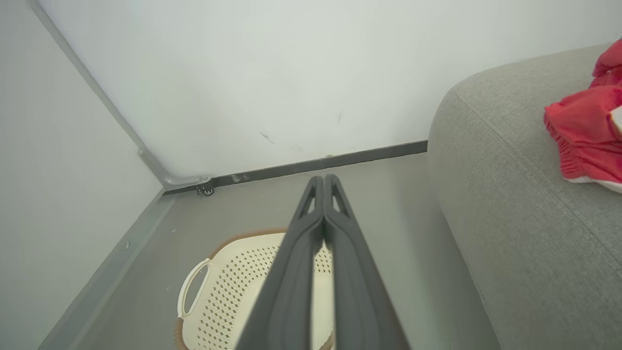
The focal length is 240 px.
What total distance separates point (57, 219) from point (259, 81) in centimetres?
71.5

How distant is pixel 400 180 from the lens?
81.0 cm

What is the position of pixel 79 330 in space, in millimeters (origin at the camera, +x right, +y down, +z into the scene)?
(-679, 400, 664)

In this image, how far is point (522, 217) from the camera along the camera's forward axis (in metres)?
0.26

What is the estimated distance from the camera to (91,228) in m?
0.74

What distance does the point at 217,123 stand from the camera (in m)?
0.88

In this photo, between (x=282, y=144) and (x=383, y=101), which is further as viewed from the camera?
(x=282, y=144)

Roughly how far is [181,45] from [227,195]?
21.46 inches

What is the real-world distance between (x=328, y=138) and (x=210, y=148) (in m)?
0.47

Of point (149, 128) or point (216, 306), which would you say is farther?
point (149, 128)

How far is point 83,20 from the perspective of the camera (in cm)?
68.3

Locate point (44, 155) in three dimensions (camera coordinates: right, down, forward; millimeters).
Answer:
(-759, -108, 646)

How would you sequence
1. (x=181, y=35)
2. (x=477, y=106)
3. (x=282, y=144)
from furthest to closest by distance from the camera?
(x=282, y=144)
(x=181, y=35)
(x=477, y=106)

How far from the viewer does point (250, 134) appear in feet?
2.95

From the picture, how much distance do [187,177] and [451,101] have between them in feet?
3.31

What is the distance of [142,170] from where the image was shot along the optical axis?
3.136 ft

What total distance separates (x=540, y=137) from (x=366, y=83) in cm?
54.4

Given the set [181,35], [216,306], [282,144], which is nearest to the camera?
[216,306]

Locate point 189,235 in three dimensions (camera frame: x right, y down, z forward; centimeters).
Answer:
(-45.4, 15.6, 89.2)

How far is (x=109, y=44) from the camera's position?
0.73m

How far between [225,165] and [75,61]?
0.59 meters

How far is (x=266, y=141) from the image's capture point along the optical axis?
2.989 feet

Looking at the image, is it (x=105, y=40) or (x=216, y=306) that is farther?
(x=105, y=40)
